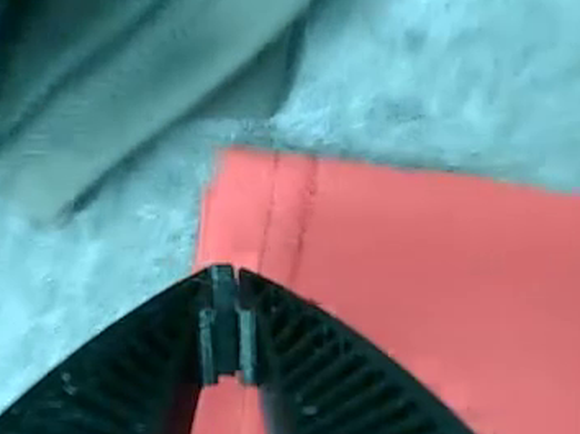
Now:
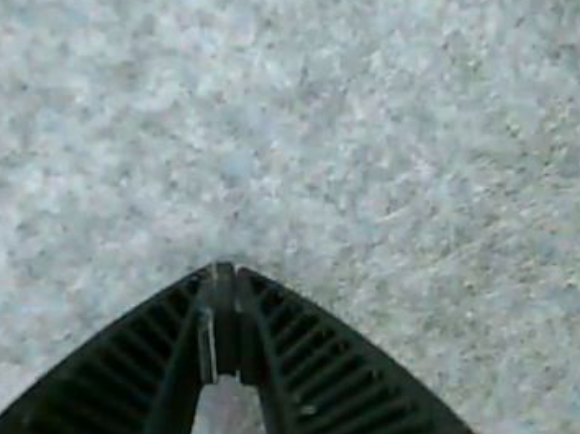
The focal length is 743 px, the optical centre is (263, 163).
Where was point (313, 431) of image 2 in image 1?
on the gripper
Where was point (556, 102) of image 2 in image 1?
out of view
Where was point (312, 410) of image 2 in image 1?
on the gripper
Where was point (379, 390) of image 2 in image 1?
on the gripper
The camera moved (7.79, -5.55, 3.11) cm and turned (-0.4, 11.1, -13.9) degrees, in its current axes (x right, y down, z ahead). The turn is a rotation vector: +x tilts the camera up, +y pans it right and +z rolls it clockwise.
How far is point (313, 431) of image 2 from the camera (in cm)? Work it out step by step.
Match in image 1: it moves with the camera, so can't triangulate
Depth by eye ≈ 8.8 cm
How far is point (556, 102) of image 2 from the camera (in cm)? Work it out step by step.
Match in image 1: out of view, so can't triangulate
Depth by eye ≈ 12.5 cm
